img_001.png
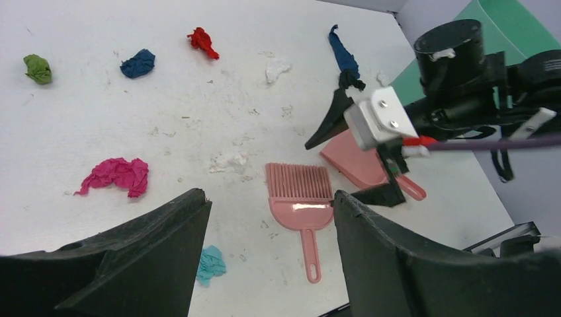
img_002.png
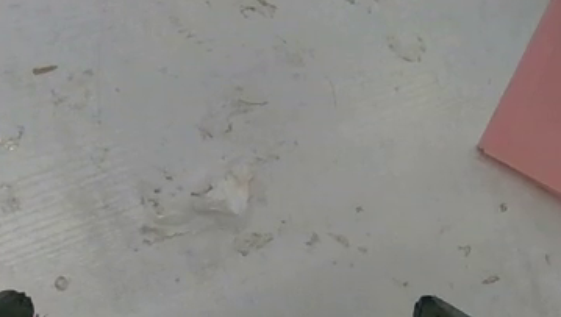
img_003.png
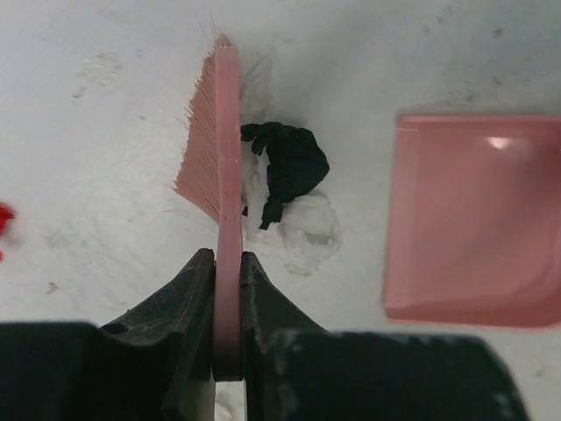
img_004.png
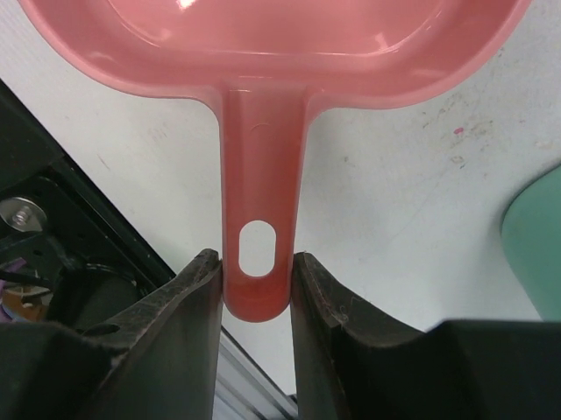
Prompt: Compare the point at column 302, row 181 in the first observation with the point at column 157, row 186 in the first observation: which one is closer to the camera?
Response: The point at column 157, row 186 in the first observation

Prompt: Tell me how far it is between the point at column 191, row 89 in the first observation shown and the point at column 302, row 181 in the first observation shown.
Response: About 0.247 meters

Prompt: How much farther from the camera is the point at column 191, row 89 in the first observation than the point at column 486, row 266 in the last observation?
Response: 0.192 meters

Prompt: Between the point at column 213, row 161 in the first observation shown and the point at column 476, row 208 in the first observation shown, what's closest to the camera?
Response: The point at column 213, row 161 in the first observation shown

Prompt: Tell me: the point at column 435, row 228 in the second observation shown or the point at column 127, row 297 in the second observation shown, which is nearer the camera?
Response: The point at column 127, row 297 in the second observation shown

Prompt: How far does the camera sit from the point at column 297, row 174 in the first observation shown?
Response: About 0.502 meters

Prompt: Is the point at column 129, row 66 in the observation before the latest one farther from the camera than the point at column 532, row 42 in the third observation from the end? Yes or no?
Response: No

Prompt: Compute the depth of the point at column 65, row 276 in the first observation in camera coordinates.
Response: About 0.053 meters

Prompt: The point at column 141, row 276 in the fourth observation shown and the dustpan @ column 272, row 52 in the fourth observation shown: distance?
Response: About 0.206 meters

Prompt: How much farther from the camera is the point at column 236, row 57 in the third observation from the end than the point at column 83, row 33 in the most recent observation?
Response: 0.275 meters

